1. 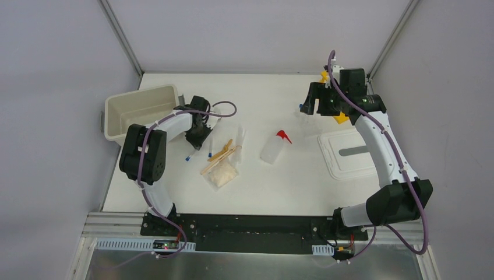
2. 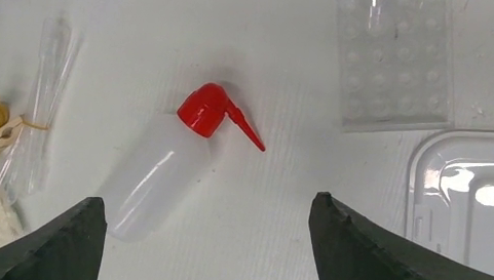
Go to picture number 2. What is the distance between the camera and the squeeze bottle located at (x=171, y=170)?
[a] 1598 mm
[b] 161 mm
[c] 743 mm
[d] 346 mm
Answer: d
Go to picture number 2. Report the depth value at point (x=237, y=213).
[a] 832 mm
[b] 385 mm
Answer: b
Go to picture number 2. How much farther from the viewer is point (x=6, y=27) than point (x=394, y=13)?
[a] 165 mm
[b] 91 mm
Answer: b
